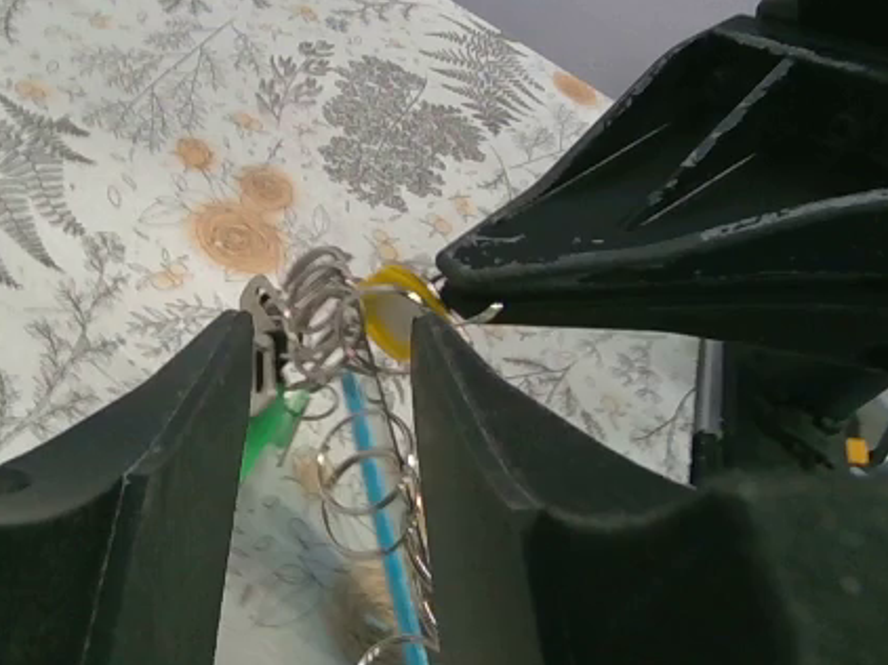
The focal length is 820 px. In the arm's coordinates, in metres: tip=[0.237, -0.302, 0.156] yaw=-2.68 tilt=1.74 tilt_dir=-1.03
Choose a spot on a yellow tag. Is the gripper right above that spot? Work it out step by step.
Yellow tag: pixel (396, 293)
Spot straight below the gripper: (133, 646)
Offset right in the image ≈ 0.016 m
Offset up in the image ≈ 0.019 m
Image right, in the arm's axes = (cos(yaw), sin(yaw)) = (cos(-2.68), sin(-2.68)) = (-0.895, -0.445)
Image up, in the arm's axes = (-sin(yaw), cos(yaw)) = (0.445, -0.895)
Move = offset right × image right + offset up × image up = 0.016 × (-0.895, -0.445) + 0.019 × (0.445, -0.895) = (-0.006, -0.024) m
Target = tip + move = (0.237, -0.302) + (-0.006, -0.024) = (0.231, -0.326) m
Distance to move = √((-0.006)² + (-0.024)²) = 0.025 m
Lined up (within 0.02 m)? 0.025 ≥ 0.02, so no
